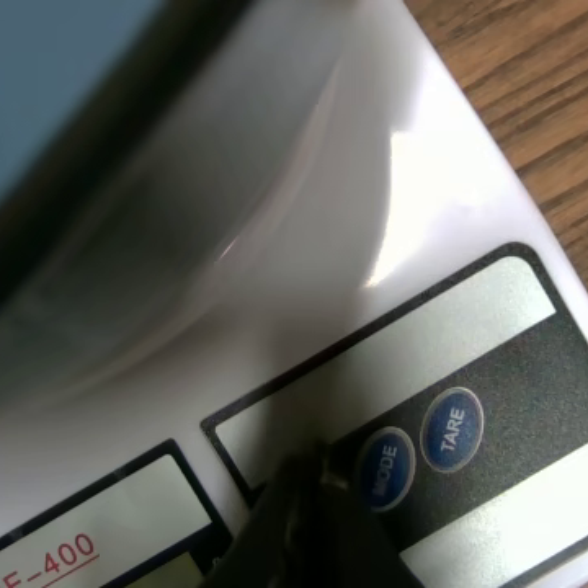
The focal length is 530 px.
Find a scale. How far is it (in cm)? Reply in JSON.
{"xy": [454, 376], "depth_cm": 9.7}
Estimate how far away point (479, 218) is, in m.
0.097
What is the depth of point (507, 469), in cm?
9.7
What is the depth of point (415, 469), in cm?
9.7
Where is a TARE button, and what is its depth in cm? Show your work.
Location: (454, 418)
Edges: (436, 470), (468, 389)
Apparent span = sqrt((468 - 436)**2 + (470 - 389)**2) = 87 px
Physical span ~ 1.6 cm
Depth = focal length * physical span / apparent span = 530 * 1.6 / 87 = 9.7 cm
